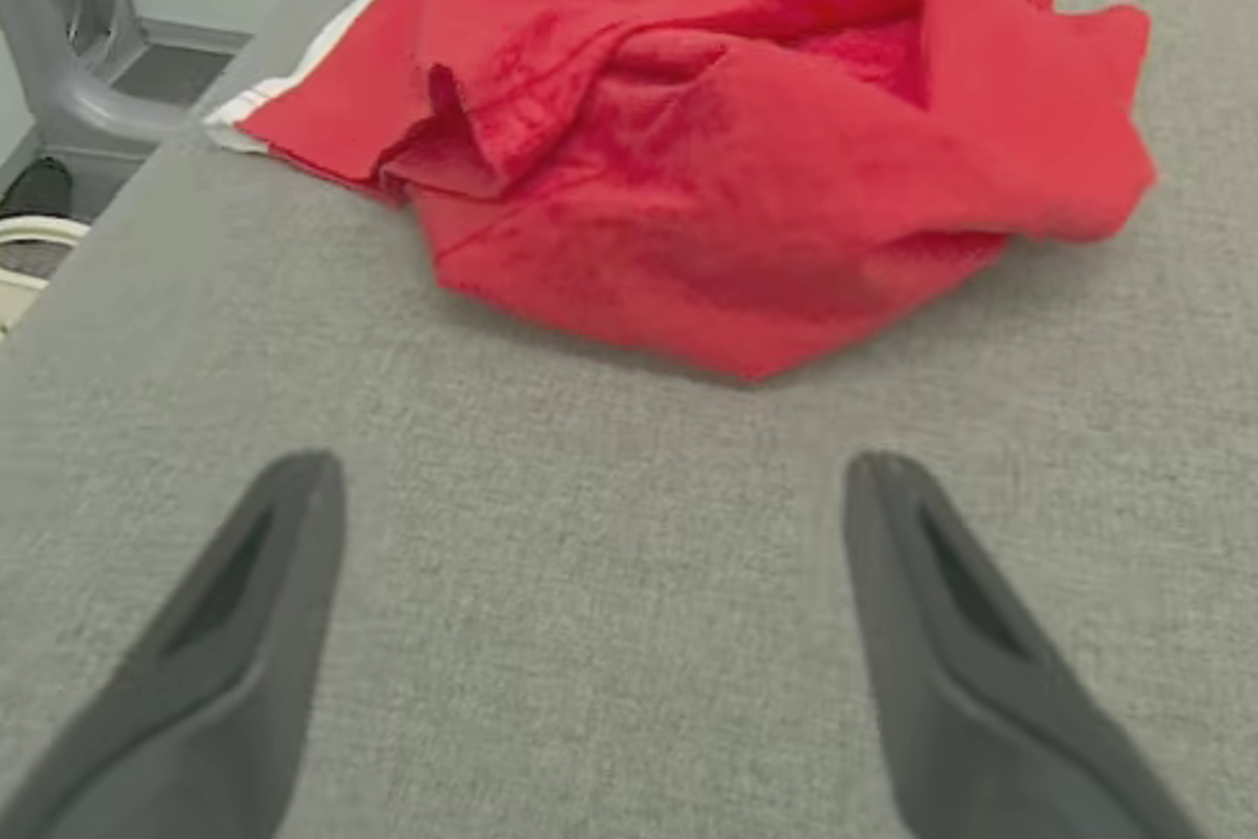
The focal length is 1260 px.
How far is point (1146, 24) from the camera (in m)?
0.361
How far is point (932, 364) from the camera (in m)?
0.279
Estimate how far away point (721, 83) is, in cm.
24.8
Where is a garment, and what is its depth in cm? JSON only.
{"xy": [716, 132], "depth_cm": 25.0}
